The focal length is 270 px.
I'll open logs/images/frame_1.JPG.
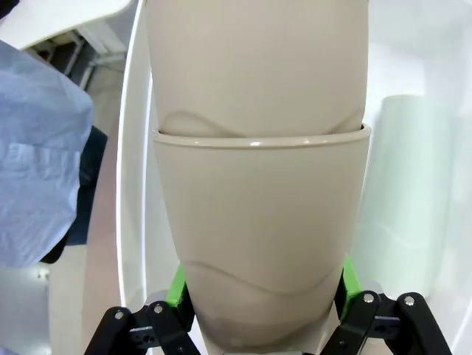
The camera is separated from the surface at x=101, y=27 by 166.9 cm.
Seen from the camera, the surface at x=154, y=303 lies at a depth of 9.7 cm.
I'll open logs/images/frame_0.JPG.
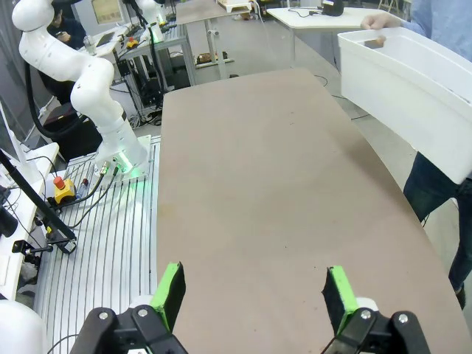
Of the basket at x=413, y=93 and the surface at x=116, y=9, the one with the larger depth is the surface at x=116, y=9.
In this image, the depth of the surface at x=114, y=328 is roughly 7.7 cm.
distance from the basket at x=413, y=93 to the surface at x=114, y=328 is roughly 54.6 cm
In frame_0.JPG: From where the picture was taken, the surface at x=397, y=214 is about 52.6 cm away.
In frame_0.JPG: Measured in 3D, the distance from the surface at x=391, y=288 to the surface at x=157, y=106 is 267.7 cm.
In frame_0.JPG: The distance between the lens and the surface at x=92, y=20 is 277.3 cm.
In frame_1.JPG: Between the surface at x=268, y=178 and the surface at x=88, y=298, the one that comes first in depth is the surface at x=268, y=178.
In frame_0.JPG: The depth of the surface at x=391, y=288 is 42.8 cm.
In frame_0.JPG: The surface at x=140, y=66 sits 238.2 cm from the camera.
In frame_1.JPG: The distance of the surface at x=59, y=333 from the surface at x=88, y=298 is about 153.5 cm.
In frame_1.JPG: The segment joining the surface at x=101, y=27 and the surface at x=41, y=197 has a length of 190.9 cm.
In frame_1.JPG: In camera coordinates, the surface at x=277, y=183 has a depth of 6.2 cm.
